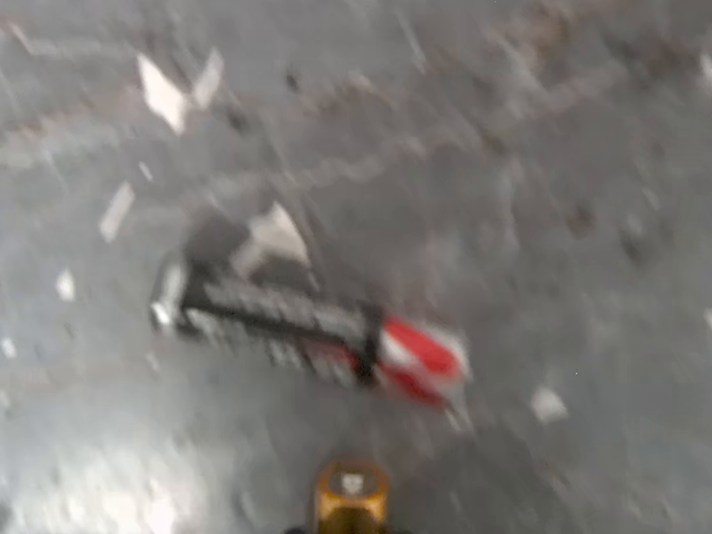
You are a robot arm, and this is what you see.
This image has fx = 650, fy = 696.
So how long's the red-ended battery? Tell me briefly.
=> Around 1.8 inches, longest side.
please estimate depth for the red-ended battery
Tell me briefly.
=> The camera is 3.5 inches from the red-ended battery.
